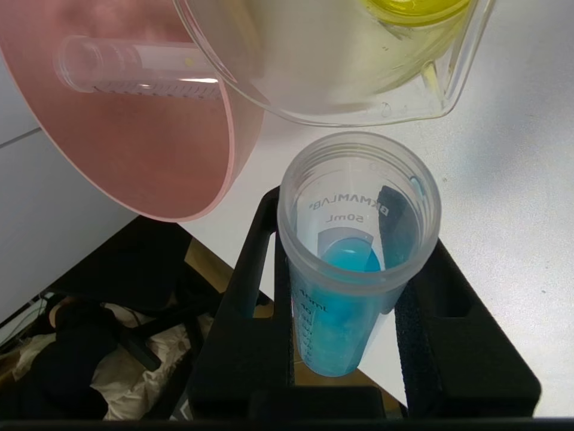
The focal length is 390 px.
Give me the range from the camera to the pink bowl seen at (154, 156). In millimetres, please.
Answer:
The pink bowl seen at (154, 156) lies at roughly 255 millimetres from the camera.
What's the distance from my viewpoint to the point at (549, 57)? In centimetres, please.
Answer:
From the lens, the point at (549, 57) is about 15.4 centimetres away.
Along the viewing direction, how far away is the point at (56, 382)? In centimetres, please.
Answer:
The point at (56, 382) has a depth from the camera of 77.8 centimetres.
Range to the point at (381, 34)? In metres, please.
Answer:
The estimated depth of the point at (381, 34) from the camera is 0.182 metres.
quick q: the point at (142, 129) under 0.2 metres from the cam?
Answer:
nope
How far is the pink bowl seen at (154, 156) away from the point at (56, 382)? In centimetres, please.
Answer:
Taking depth into account, the pink bowl seen at (154, 156) and the point at (56, 382) are 73.7 centimetres apart.
